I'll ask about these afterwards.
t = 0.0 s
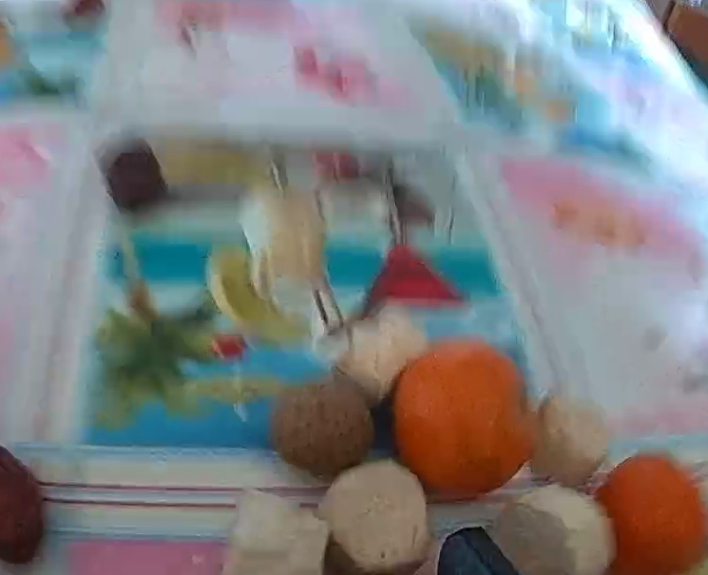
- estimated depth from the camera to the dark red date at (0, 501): 0.097 metres
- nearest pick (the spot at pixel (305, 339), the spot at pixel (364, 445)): the spot at pixel (364, 445)
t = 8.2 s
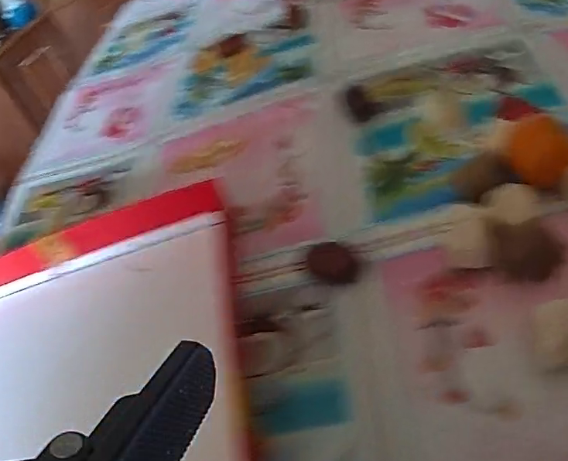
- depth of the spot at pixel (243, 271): 0.242 metres
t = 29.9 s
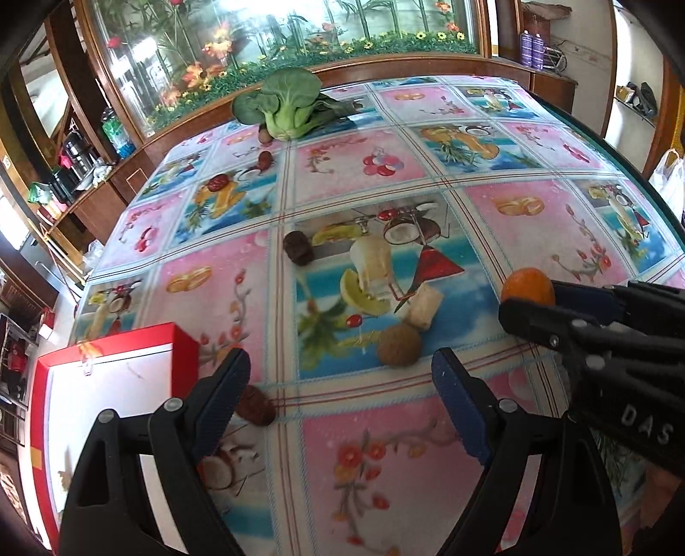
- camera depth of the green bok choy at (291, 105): 0.280 metres
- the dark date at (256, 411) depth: 0.117 metres
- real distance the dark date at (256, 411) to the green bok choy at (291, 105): 0.335 metres
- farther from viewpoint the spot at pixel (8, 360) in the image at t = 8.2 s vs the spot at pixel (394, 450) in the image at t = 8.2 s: the spot at pixel (8, 360) in the image at t = 8.2 s
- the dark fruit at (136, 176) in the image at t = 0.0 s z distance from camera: 0.167 metres
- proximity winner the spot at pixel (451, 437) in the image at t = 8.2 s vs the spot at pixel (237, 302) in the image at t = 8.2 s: the spot at pixel (451, 437) in the image at t = 8.2 s
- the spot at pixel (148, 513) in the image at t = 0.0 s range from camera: 0.115 metres
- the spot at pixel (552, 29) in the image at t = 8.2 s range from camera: 0.272 metres
